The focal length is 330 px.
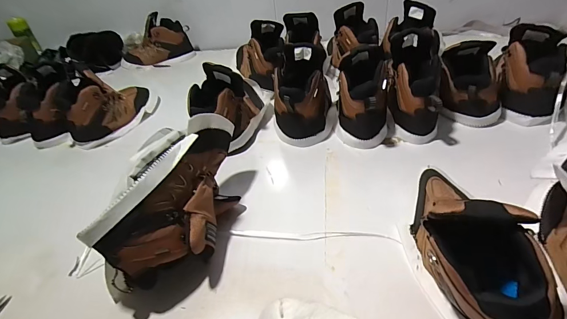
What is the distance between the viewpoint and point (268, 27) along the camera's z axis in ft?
3.02

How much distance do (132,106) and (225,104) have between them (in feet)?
1.27

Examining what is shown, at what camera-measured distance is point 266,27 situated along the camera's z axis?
918mm

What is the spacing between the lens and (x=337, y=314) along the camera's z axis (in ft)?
0.88

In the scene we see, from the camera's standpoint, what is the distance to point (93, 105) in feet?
2.61

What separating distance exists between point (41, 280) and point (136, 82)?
0.92 meters

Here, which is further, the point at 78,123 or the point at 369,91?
the point at 78,123

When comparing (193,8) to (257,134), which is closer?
(257,134)

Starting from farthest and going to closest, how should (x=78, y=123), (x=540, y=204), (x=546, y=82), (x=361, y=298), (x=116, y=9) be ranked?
(x=116, y=9)
(x=78, y=123)
(x=546, y=82)
(x=540, y=204)
(x=361, y=298)

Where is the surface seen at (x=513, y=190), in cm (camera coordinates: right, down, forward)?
(39.2, 5.3, 56.1)

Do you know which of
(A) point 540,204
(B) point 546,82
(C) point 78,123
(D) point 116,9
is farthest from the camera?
(D) point 116,9

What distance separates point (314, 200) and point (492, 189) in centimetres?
31.0

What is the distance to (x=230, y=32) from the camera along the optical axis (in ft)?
4.47

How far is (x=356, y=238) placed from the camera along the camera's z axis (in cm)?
52.1

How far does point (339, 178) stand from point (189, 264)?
318 millimetres

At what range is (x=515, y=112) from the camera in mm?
712

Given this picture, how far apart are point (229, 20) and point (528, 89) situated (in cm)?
108.3

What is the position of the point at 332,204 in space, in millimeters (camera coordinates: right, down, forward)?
(88, 82, 587)

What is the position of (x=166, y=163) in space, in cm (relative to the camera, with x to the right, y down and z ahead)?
(-16.6, 0.5, 45.9)

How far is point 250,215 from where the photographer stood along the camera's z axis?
592 mm

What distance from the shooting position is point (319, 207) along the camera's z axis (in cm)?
58.8

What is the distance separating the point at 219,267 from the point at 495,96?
0.65 m

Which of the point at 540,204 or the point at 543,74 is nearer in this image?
the point at 540,204
